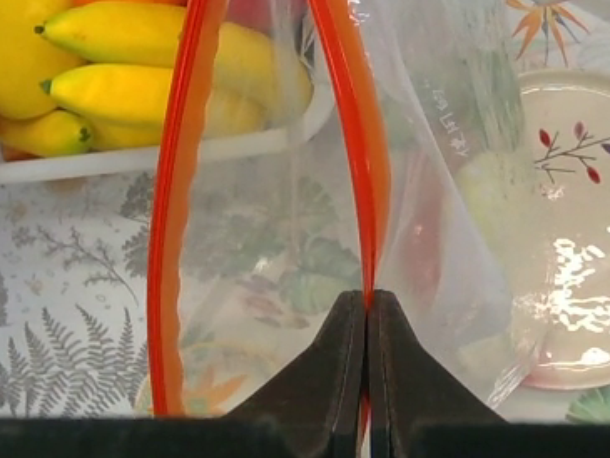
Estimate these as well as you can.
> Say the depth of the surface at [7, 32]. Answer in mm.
424
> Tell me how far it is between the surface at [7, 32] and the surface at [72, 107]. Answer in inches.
4.8
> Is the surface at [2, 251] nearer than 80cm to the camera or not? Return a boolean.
True
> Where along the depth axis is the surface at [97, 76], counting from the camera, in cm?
34.1
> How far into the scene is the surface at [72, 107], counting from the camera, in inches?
13.4
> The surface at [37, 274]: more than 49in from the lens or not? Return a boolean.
False
